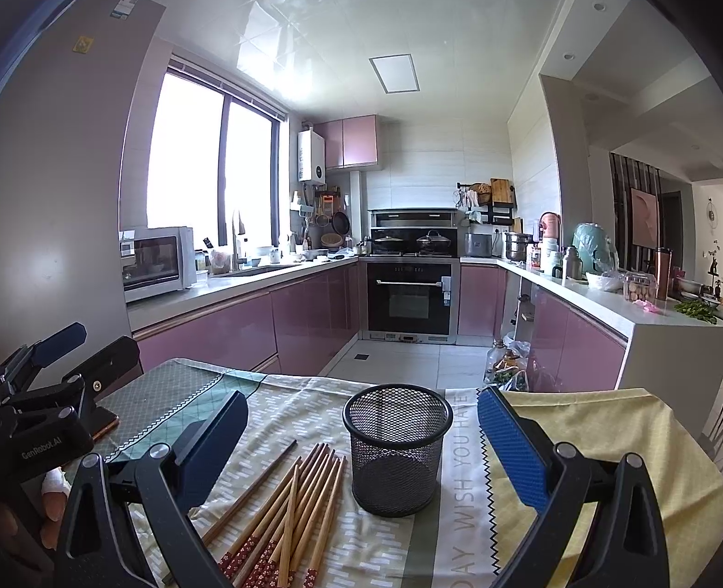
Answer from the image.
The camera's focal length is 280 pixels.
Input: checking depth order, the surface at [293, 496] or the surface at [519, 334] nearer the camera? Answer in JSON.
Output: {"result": "surface at [293, 496]"}
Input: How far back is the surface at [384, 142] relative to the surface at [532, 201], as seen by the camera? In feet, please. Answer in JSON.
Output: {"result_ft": 3}
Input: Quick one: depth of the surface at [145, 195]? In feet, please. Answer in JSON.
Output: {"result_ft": 3}
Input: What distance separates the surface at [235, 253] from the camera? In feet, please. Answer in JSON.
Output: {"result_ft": 5}
